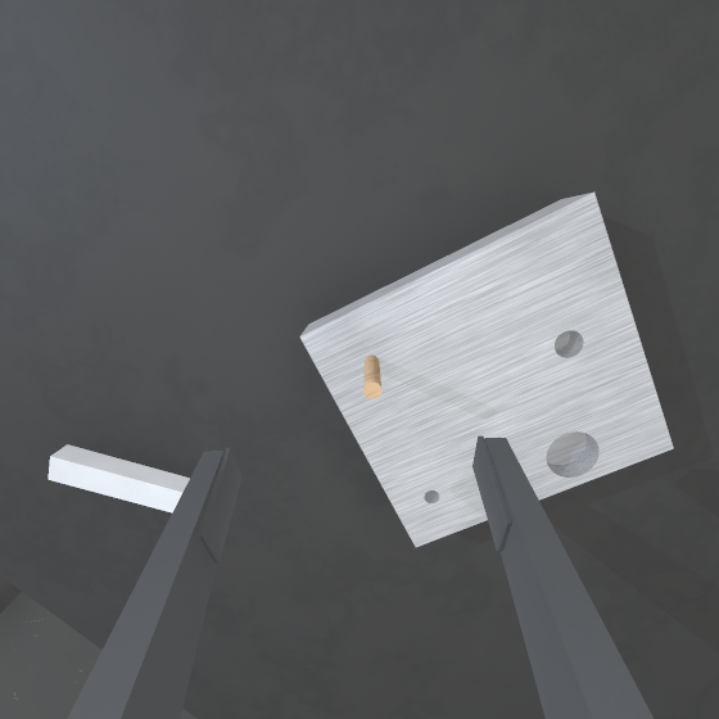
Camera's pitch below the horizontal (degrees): 73
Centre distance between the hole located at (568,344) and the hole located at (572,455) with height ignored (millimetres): 60
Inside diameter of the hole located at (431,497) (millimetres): 8
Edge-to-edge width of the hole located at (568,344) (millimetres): 14
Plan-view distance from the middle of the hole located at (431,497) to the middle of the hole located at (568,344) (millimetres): 105
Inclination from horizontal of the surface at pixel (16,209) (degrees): 0
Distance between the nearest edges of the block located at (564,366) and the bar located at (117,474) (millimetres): 109
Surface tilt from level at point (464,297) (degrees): 0
